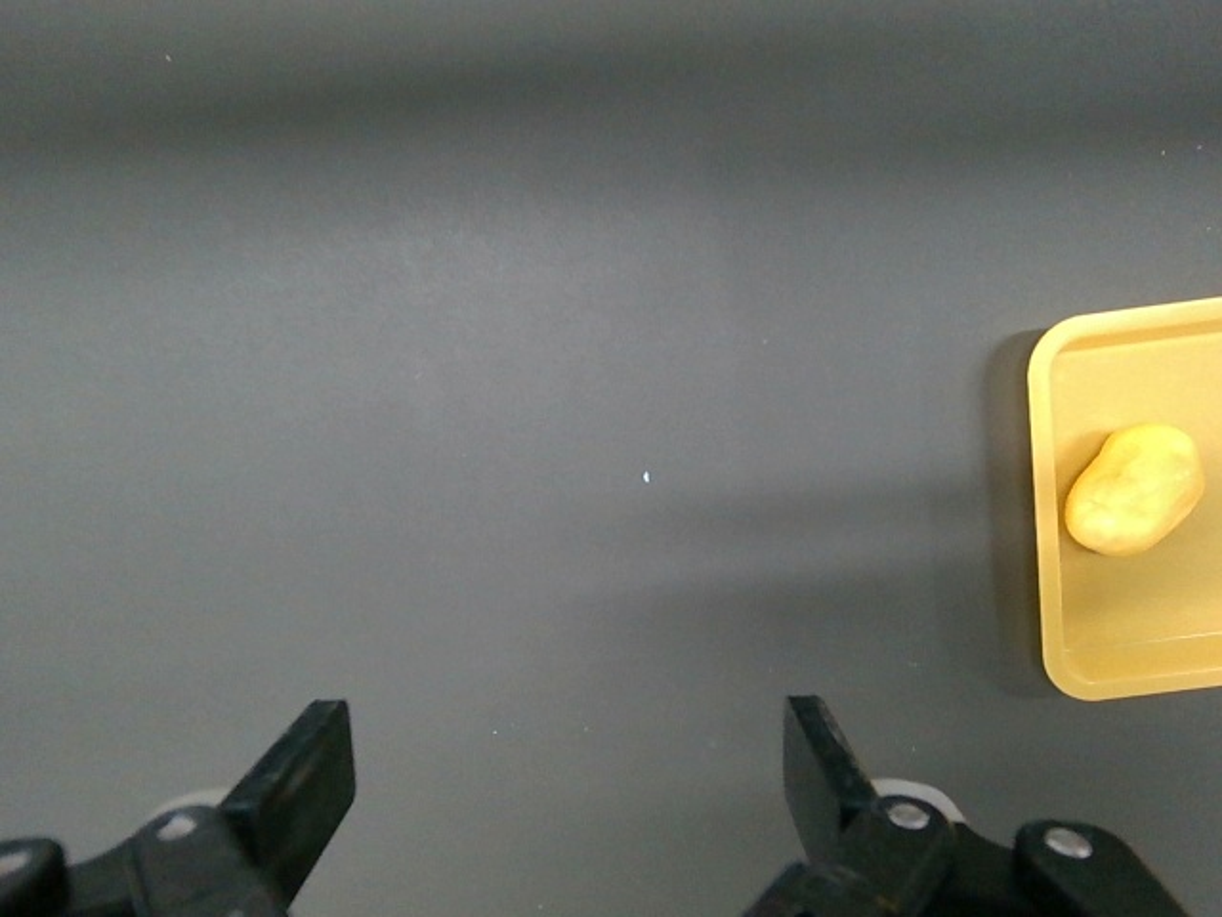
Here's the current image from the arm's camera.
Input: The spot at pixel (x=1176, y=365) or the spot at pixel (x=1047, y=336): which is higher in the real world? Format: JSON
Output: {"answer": "spot at pixel (x=1047, y=336)"}
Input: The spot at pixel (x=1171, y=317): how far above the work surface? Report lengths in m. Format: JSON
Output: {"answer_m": 0.025}
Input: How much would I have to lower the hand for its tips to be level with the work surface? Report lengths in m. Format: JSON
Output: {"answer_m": 0.358}
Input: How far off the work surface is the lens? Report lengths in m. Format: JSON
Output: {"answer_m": 0.513}
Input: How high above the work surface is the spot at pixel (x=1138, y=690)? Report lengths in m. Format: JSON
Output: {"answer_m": 0.023}
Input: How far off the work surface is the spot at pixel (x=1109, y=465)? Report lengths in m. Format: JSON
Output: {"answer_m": 0.033}
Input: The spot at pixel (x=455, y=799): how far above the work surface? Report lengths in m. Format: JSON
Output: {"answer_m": 0.000}
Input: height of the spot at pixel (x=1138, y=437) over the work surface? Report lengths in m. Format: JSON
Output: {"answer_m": 0.033}
